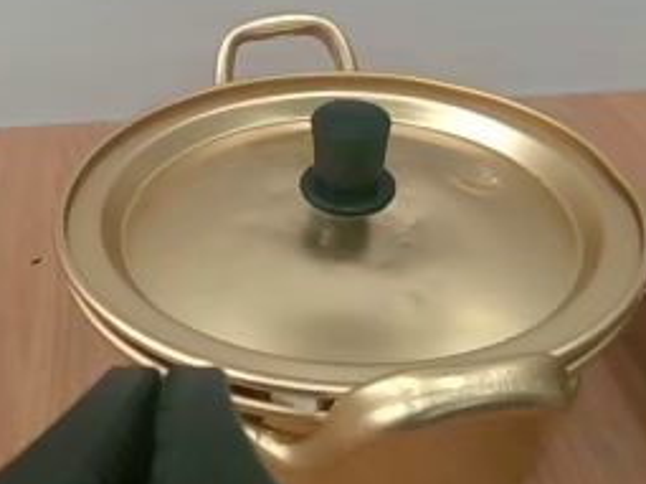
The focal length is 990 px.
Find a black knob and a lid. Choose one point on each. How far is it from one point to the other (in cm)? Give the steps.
Black knob: pixel (345, 186), depth ~ 27.8 cm
Lid: pixel (272, 231), depth ~ 27.3 cm
Offset across the image ~ 2.4 cm
Depth offset = 27.8 - 27.3 = 0.5 cm
Total distance = sqrt(offset across the image**2 + depth offset**2) = sqrt(2.4**2 + 0.5**2) = 2.5 cm
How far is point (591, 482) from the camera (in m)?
0.290
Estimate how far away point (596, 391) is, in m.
0.323
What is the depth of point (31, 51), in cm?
46.8
